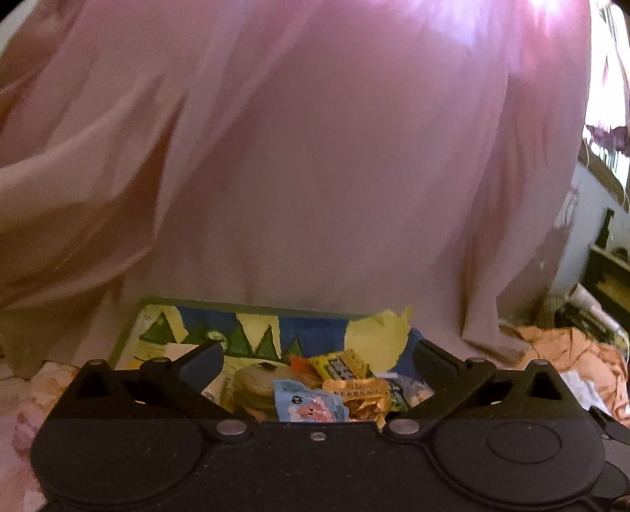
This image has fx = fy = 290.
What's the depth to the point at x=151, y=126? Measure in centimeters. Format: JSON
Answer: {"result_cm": 24.7}
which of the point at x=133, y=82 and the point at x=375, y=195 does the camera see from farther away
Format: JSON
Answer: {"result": "point at x=375, y=195"}
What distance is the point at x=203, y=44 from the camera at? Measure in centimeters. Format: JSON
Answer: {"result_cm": 25.9}
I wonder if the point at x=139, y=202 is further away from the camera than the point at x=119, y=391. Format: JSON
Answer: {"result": true}
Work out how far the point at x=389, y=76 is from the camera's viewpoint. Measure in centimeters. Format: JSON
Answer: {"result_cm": 32.7}
